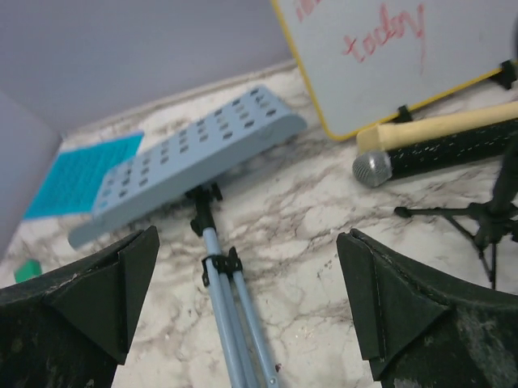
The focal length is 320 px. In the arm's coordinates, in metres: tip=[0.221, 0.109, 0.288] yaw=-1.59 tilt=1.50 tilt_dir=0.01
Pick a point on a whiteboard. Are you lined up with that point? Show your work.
Whiteboard: at (373, 56)
Spot straight below the gripper: (348, 344)
Error right in the image ≈ 0.113 m
Error up in the image ≈ 0.356 m
Image right, in the arm's axes = (cos(yaw), sin(yaw)) = (cos(-1.59), sin(-1.59)) = (-0.019, -1.000)
Image up, in the arm's axes = (-sin(yaw), cos(yaw)) = (1.000, -0.019)
Move = error right · image right + error up · image up = 0.113 · (-0.019, -1.000) + 0.356 · (1.000, -0.019) = (0.354, -0.120) m
Target = tip + move = (0.221, 0.109) + (0.354, -0.120) = (0.575, -0.011) m
Length of the move = √(0.354² + (-0.120)²) = 0.374 m
Lined up (within 0.02 m)? 0.374 ≥ 0.02, so no
